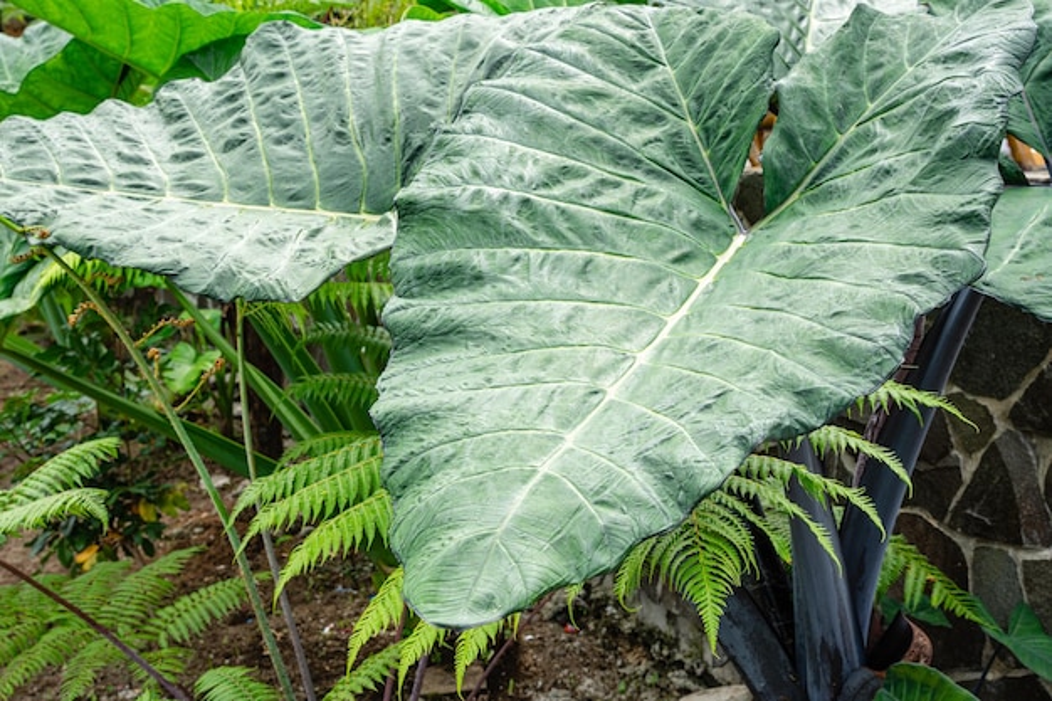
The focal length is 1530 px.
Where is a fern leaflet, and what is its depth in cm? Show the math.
Position in the image: (377, 614)
Opposite edges: (347, 663), (402, 574)
Size in pixels = √((402 - 347)² + (663 - 574)²) = 105 px
True size ≈ 13.2 cm
Depth = focal length · true size / size in pixels = 1530 · 13.2 / 105 = 192.3 cm
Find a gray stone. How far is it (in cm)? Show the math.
Position in the image: (995, 582)
Opposite edges: (985, 547), (1007, 624)
Size in pixels = √((1007 - 985)² + (624 - 547)²) = 80 px
True size ≈ 12.3 cm
Depth = focal length · true size / size in pixels = 1530 · 12.3 / 80 = 235.2 cm
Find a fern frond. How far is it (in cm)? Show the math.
Position in the image: (315, 466)
Opposite edges: (237, 500), (378, 442)
Size in pixels = √((378 - 237)² + (500 - 442)²) = 152 px
True size ≈ 20.7 cm
Depth = focal length · true size / size in pixels = 1530 · 20.7 / 152 = 208.4 cm
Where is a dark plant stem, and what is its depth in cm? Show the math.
Position in the image: (908, 449)
Opposite edges: (854, 617), (965, 288)
Size in pixels = √((965 - 854)² + (617 - 288)²) = 347 px
True size ≈ 41.5 cm
Depth = focal length · true size / size in pixels = 1530 · 41.5 / 347 = 183.0 cm
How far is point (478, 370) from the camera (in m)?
1.32
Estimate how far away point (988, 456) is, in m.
2.33
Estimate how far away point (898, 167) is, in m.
1.40
